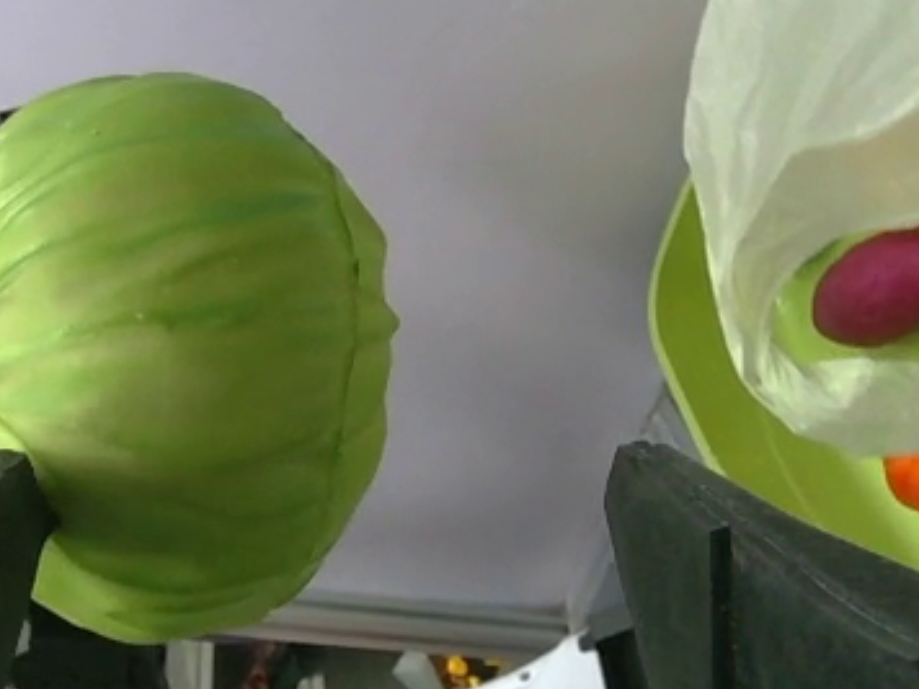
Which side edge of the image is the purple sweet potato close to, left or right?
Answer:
right
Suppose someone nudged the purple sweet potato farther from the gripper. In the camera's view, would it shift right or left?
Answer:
right
